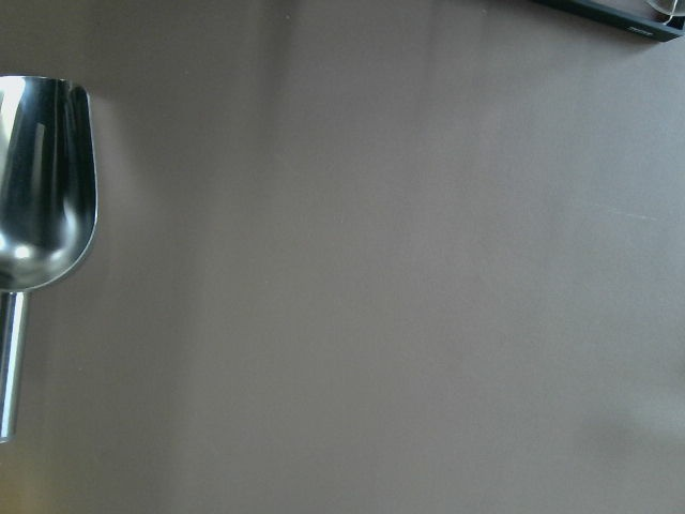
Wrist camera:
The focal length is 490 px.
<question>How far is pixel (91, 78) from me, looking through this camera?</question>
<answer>0.344 m</answer>
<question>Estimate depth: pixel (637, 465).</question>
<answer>0.415 m</answer>
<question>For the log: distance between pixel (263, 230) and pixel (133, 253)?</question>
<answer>0.095 m</answer>
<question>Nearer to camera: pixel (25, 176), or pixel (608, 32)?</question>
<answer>pixel (25, 176)</answer>
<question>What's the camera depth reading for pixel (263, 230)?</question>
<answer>0.366 m</answer>
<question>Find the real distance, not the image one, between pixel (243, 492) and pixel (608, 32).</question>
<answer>0.453 m</answer>
